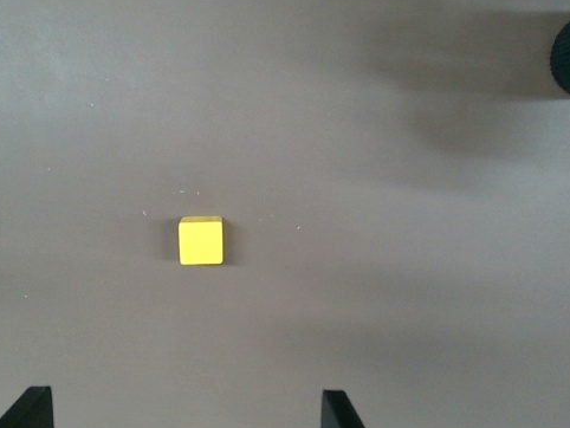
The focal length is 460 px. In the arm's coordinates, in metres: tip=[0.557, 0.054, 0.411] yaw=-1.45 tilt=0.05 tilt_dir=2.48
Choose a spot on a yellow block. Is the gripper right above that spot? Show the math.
Yellow block: at (201, 233)
Going straight down, the gripper lands at: (220, 239)
Error right in the image ≈ -0.021 m
Error up in the image ≈ 0.007 m
Image right, in the arm's axes = (cos(yaw), sin(yaw)) = (cos(-1.45), sin(-1.45)) = (0.121, -0.993)
Image up, in the arm's axes = (-sin(yaw), cos(yaw)) = (0.993, 0.121)
Move = error right × image right + error up × image up = -0.021 × (0.121, -0.993) + 0.007 × (0.993, 0.121) = (0.004, 0.022) m
New position = tip + move = (0.557, 0.054) + (0.004, 0.022) = (0.561, 0.076) m
Distance to move = √(0.004² + 0.022²) = 0.022 m
Lined up (within 0.02 m)? 0.022 ≥ 0.02, so no
